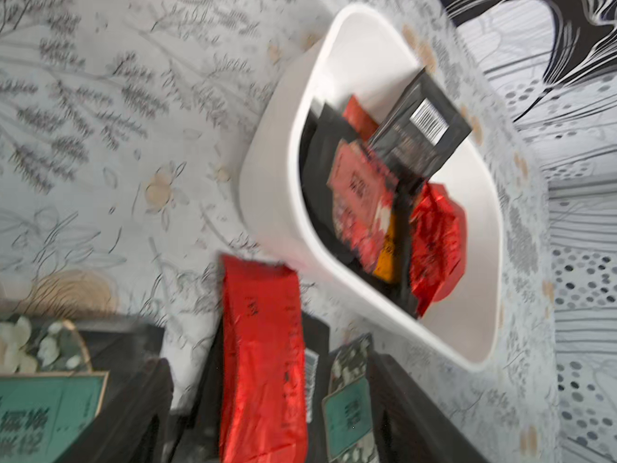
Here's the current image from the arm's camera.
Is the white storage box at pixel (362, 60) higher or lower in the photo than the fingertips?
higher

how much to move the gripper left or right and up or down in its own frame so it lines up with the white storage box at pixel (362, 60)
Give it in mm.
right: 73, up: 63

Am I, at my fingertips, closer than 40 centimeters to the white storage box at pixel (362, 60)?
yes

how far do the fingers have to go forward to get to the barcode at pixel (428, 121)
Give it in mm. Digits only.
174

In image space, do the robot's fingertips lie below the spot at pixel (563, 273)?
yes

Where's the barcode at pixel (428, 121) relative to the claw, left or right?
right

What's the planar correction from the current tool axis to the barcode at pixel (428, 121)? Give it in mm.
right: 125, up: 23

